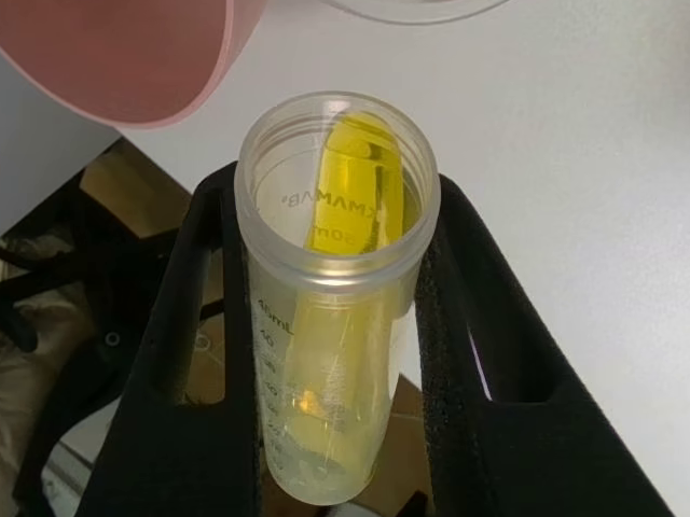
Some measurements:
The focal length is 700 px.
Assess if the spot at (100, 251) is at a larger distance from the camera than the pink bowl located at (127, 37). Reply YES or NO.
YES
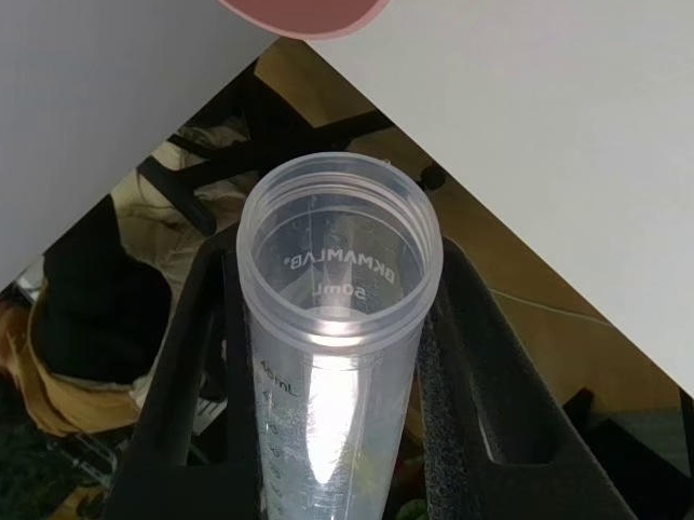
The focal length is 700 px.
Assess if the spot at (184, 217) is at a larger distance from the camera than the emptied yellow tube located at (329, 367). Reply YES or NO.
YES
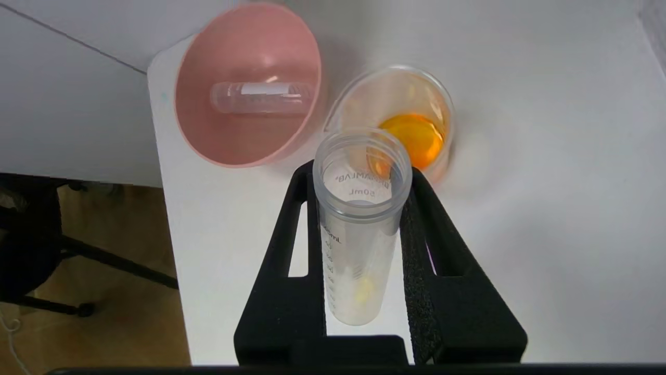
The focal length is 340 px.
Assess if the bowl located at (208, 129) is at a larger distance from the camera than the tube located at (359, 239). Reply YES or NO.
YES
